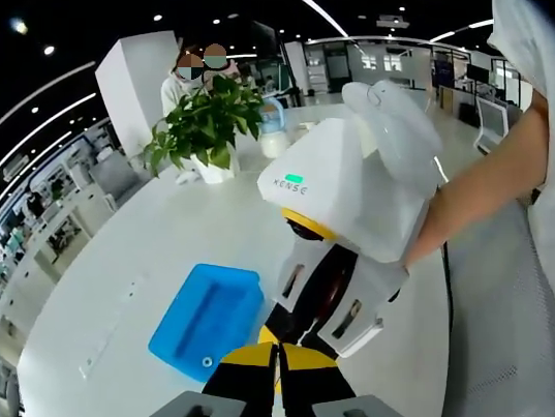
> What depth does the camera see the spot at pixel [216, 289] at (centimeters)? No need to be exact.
35 centimeters
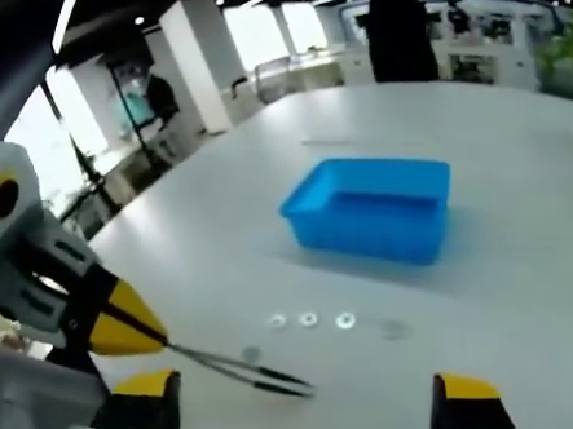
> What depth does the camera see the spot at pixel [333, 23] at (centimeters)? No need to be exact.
465 centimeters
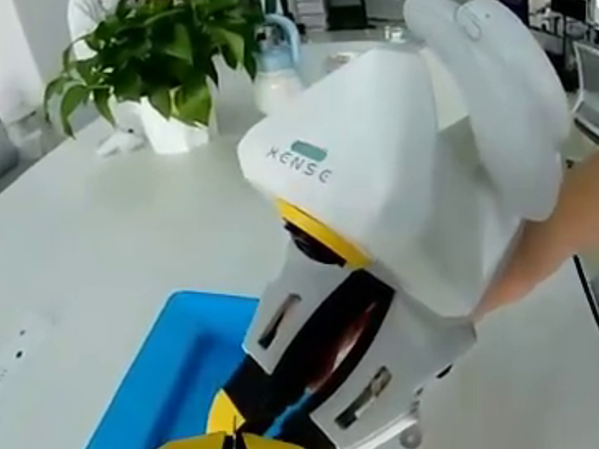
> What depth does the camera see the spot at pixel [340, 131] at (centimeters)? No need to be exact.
8 centimeters
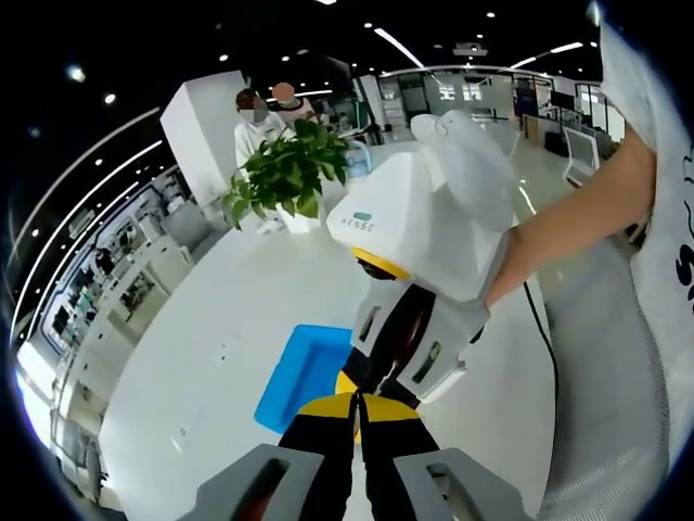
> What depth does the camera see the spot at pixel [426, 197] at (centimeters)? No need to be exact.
8 centimeters
